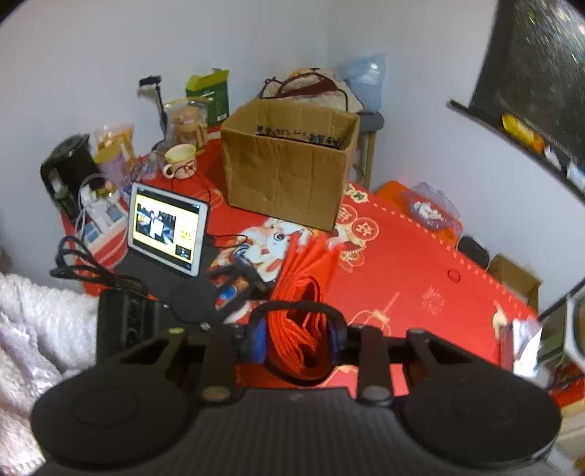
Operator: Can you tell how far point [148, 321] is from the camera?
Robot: Roughly 0.191 metres.
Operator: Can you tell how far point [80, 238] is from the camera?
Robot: Roughly 0.557 metres.
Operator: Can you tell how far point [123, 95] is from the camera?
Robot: Roughly 0.632 metres.
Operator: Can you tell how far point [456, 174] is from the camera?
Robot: Roughly 1.162 metres.
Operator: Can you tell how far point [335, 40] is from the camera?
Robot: Roughly 1.136 metres.
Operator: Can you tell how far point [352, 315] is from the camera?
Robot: Roughly 0.533 metres.
